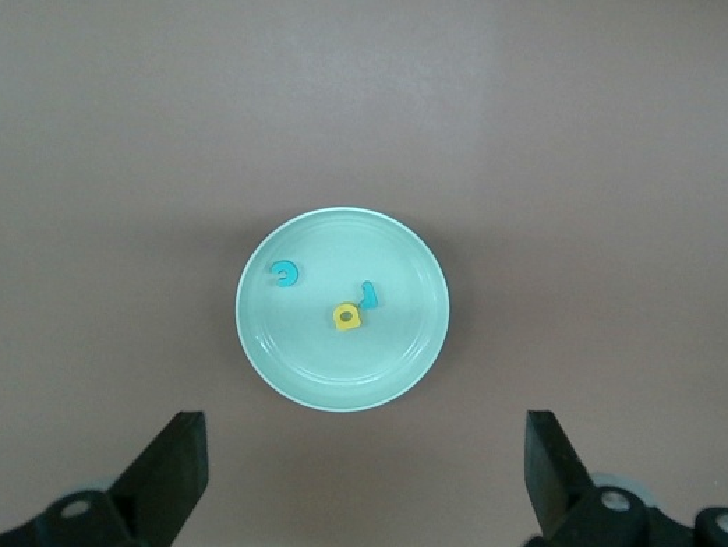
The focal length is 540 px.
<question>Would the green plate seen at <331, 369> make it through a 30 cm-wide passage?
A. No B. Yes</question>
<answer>B</answer>
